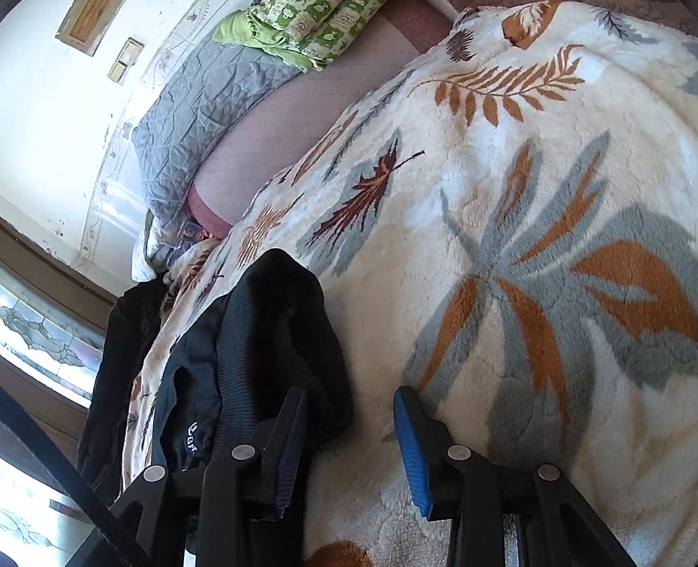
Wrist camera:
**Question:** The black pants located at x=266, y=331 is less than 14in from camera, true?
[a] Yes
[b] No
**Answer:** [a]

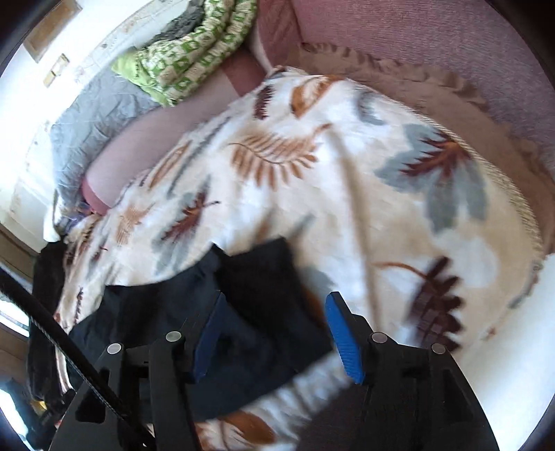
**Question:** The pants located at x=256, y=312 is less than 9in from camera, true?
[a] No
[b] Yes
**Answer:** [b]

